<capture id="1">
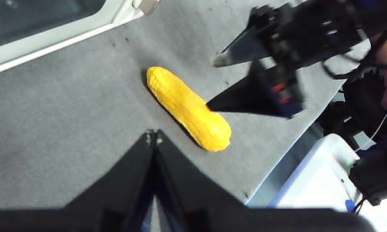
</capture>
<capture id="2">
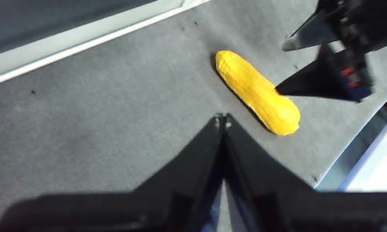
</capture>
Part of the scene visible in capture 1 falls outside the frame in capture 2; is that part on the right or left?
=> right
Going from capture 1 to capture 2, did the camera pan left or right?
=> left
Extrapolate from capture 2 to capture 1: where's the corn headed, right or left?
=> left
